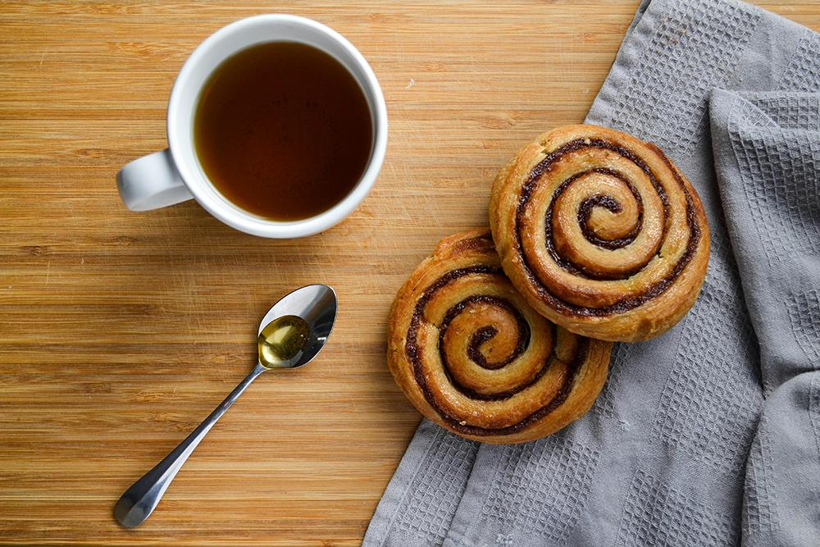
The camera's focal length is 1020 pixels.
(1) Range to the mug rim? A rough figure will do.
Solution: ~425 mm
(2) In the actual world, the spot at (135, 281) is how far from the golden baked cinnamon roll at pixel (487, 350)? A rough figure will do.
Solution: ~170 mm
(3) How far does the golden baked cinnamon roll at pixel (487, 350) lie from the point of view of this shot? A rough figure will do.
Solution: ~450 mm
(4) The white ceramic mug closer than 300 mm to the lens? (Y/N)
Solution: N
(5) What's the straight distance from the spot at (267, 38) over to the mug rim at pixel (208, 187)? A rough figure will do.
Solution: ~67 mm
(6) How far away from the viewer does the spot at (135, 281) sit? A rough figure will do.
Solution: ~481 mm
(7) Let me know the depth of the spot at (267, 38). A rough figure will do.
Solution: ~425 mm
